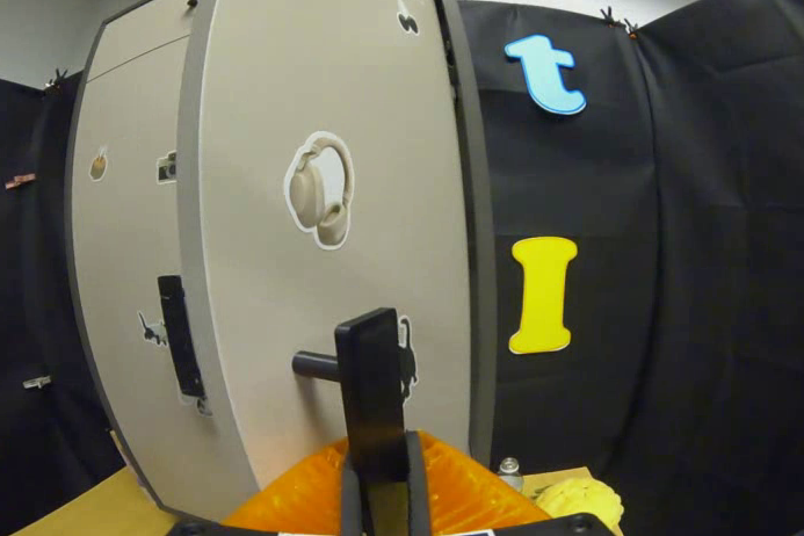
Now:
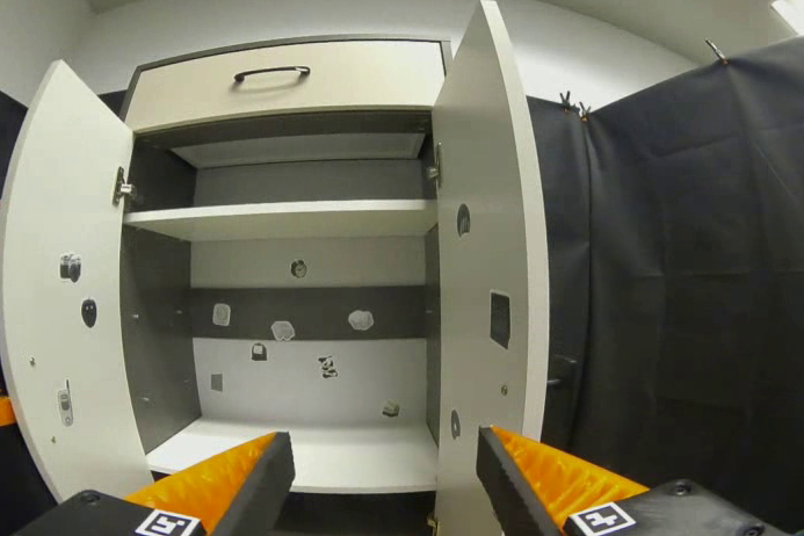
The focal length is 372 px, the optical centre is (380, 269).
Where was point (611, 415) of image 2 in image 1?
[684, 373]
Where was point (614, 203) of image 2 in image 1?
[677, 122]
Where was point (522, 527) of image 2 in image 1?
on the gripper
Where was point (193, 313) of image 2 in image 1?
hidden
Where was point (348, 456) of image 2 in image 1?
hidden
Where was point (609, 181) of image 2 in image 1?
[669, 98]
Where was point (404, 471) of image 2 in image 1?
hidden
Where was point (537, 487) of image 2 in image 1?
on the gripper
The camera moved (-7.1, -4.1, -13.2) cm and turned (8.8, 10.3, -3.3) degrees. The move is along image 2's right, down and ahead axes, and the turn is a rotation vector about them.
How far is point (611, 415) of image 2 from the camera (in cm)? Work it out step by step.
Match in image 1: (684, 373)
Lens distortion: too large to triangulate
Estimated depth ≈ 83.6 cm
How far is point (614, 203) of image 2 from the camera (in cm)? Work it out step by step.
Match in image 1: (677, 122)
Lens distortion: too large to triangulate
Estimated depth ≈ 97.5 cm
